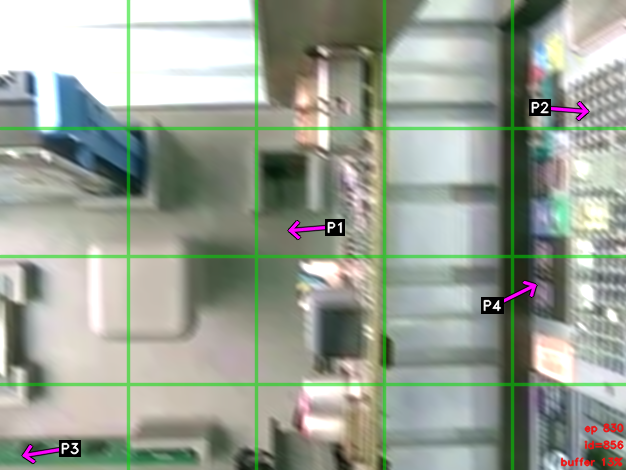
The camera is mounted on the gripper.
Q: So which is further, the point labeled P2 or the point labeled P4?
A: The point labeled P4, it's more distant.
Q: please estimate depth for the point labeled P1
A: Around 34.7 centimeters.
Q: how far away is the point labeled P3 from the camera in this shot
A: 31.3 centimeters, roughly.
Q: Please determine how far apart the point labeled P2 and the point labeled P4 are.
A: Close to 8.8 centimeters.
